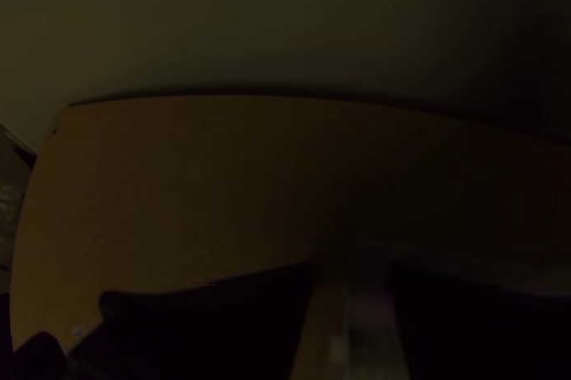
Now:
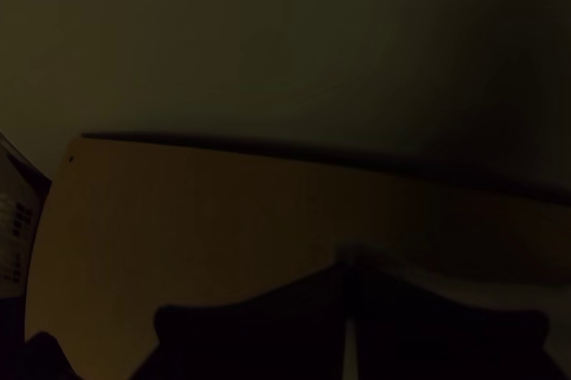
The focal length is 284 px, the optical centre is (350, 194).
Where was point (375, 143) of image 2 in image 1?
[416, 64]
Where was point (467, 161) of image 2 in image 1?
[535, 97]
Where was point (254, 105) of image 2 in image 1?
[244, 17]
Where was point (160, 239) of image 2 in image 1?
[125, 208]
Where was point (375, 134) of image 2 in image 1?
[416, 50]
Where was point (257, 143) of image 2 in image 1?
[254, 76]
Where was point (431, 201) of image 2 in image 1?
[496, 145]
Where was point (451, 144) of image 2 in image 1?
[518, 69]
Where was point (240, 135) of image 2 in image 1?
[231, 67]
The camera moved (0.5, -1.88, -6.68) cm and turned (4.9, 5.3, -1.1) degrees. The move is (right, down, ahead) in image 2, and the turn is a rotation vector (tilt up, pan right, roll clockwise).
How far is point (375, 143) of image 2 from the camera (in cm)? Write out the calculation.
Same point in image 1: (416, 64)
Lens distortion: too large to triangulate
Depth by eye ≈ 21.5 cm
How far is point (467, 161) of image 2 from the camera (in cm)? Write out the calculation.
Same point in image 1: (535, 97)
Lens distortion: too large to triangulate
Depth by eye ≈ 22.5 cm
